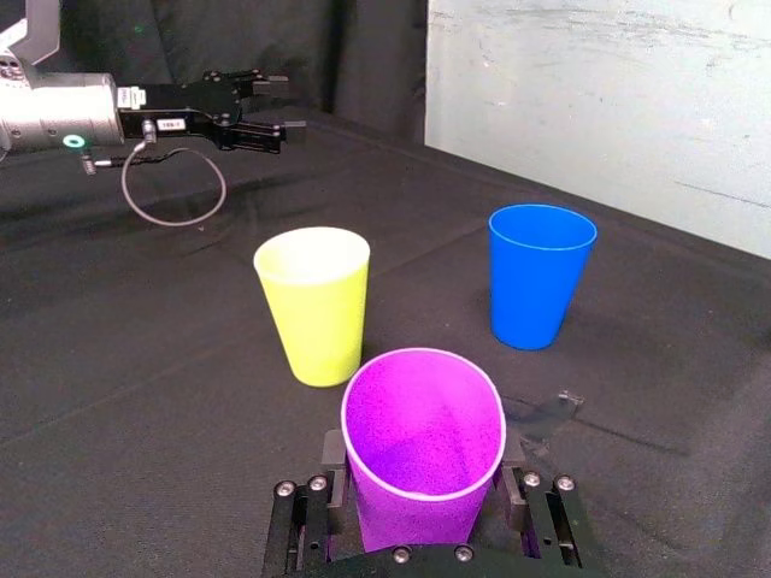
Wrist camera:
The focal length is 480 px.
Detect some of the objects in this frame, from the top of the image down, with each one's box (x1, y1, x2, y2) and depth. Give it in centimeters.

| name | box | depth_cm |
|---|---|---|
| blue cup | [488, 204, 598, 350] | 26.5 |
| yellow cup | [254, 226, 370, 387] | 26.3 |

